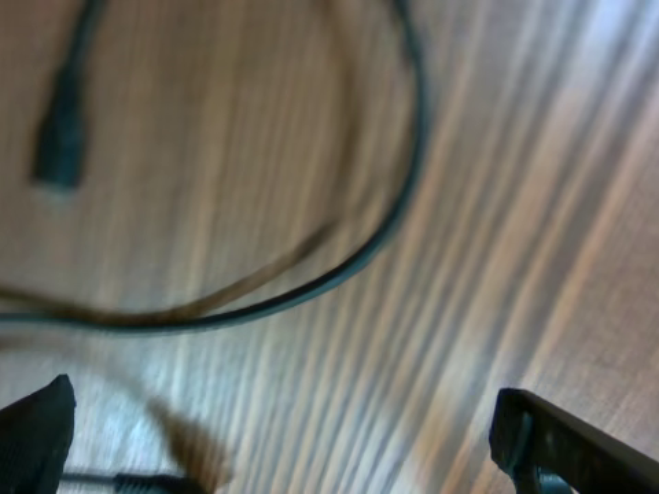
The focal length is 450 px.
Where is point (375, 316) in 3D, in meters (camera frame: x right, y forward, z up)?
(0.017, 0.176, -0.027)

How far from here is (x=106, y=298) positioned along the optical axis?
0.542 ft

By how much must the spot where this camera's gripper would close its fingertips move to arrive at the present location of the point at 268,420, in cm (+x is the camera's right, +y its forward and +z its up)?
(-1.8, 9.7, -4.1)

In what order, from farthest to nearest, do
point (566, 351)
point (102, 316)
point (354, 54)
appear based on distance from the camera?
point (566, 351) → point (102, 316) → point (354, 54)

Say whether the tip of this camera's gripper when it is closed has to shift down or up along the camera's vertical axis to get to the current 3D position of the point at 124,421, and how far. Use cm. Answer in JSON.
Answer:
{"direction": "down", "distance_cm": 4.2}

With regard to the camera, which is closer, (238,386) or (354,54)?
(354,54)

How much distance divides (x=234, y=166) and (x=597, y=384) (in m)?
0.173

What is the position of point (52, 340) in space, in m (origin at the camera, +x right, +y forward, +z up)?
(-0.112, 0.170, -0.038)

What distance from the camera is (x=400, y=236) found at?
0.165 metres

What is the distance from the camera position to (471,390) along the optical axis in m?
0.192

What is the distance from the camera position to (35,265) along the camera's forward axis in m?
0.158

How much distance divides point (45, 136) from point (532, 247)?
17.7 centimetres

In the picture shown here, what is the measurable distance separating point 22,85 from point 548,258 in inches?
7.64

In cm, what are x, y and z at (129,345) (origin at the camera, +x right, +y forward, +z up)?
(-8.1, 17.3, -4.0)

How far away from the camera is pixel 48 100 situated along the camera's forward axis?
0.139 metres

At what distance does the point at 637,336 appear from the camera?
7.39 inches

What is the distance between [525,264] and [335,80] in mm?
97

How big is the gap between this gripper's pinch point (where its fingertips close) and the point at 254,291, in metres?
0.079

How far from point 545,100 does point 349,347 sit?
11.2 centimetres

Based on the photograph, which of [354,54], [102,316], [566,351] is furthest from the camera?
[566,351]

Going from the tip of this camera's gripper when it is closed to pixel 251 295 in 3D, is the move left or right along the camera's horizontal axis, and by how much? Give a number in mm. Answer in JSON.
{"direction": "left", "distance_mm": 21}

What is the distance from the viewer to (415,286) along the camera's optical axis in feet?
0.567

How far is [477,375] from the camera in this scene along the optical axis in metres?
0.189

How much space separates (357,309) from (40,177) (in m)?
0.125

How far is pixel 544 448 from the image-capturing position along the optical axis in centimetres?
8.4

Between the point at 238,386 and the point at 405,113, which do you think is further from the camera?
the point at 238,386

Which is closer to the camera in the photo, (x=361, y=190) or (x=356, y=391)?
(x=361, y=190)
